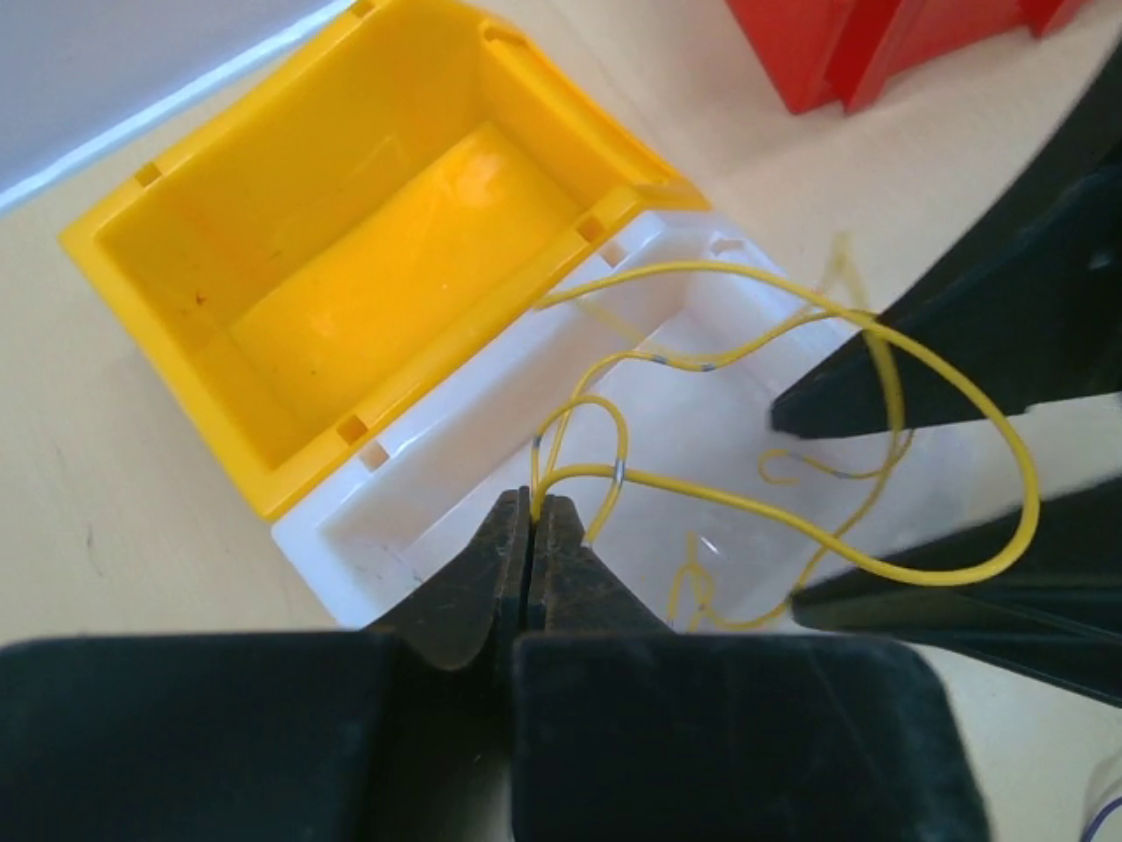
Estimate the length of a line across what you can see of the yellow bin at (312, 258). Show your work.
True span ≈ 17.3 cm
Edges: (161, 373), (565, 80)
Span in pixels = √((565 − 161)² + (373 − 80)²) = 499 px
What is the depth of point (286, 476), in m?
0.19
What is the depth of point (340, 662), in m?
0.03
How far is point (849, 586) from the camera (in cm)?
13.6
